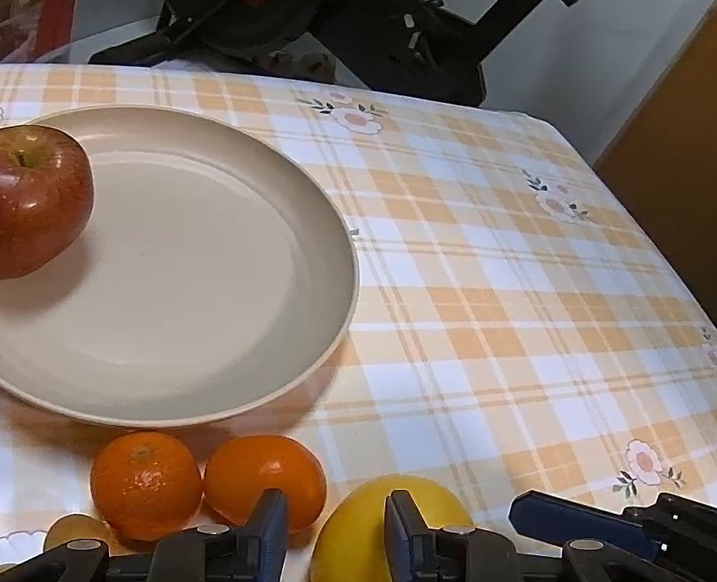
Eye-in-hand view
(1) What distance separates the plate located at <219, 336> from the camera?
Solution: approximately 24.6 centimetres
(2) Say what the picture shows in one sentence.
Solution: A red apple sits on a beige plate on a checked floral tablecloth, with two orange citrus fruits and a yellow fruit in front of it near black gripper parts.
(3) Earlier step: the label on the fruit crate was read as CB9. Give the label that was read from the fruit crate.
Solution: CB9
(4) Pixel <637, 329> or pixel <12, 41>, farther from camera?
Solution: pixel <12, 41>
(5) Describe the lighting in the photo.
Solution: Bright indoor light with soft shadows
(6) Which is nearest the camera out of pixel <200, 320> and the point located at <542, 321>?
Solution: pixel <200, 320>
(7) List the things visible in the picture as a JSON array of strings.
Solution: ["red apple", "beige plate", "two orange citrus fruits", "yellow rounded fruit", "small brownish round object", "checked floral tablecloth", "black gripper parts", "black object in the background"]
